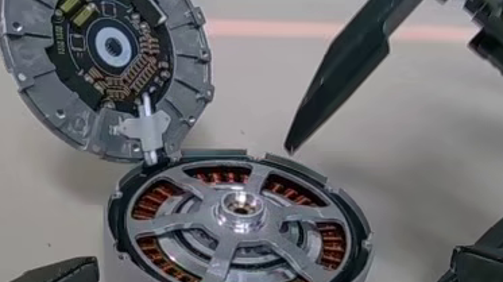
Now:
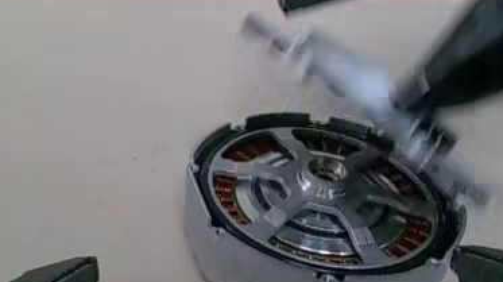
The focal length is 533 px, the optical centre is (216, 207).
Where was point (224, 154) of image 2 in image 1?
moved
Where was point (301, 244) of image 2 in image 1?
moved
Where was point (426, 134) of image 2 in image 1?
moved
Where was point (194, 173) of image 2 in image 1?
moved
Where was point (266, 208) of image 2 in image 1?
moved
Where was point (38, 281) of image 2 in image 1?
on the gripper
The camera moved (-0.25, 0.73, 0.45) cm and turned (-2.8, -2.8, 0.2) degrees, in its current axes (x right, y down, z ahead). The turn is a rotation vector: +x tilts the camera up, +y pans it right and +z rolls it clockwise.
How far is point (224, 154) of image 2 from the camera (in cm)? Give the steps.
In image 1: it moved, so can't triangulate
Estimated depth ≈ 17.9 cm
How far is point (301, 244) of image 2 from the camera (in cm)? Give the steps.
In image 1: it moved, so can't triangulate
Estimated depth ≈ 15.0 cm
